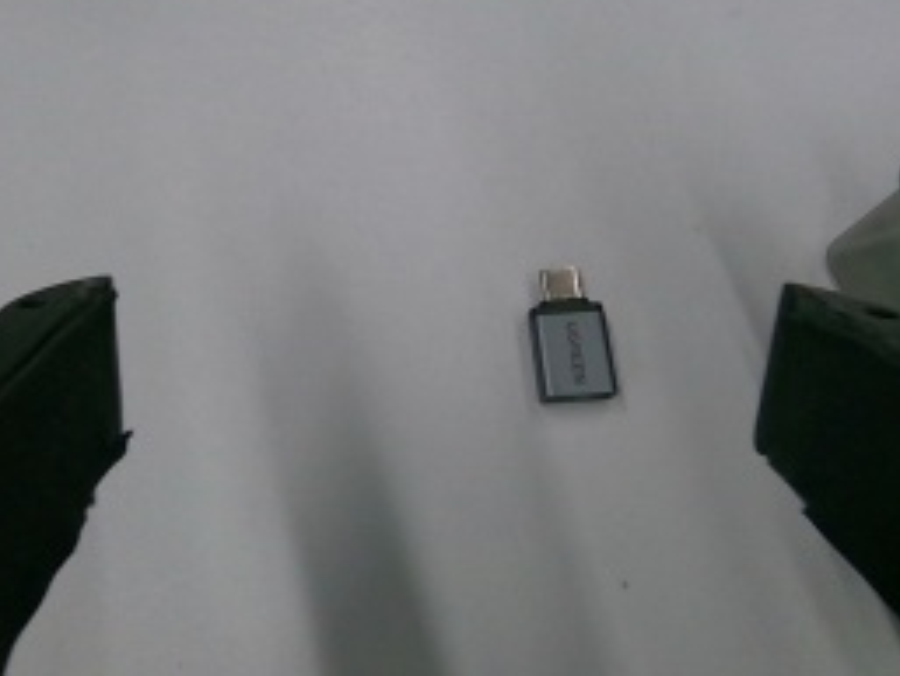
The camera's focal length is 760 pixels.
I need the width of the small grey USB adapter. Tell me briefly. Around 0.014 m, I'd say.
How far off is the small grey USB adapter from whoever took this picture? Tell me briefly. It's about 0.147 m away.
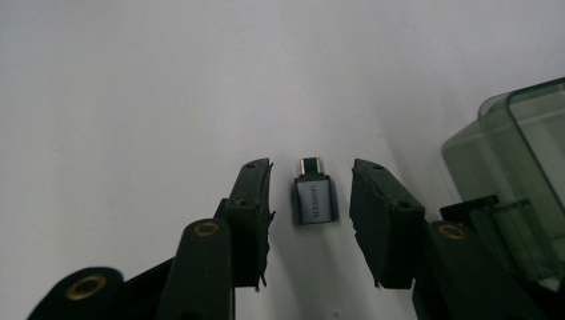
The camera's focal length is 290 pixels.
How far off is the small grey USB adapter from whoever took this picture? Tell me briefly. It's about 0.113 m away.
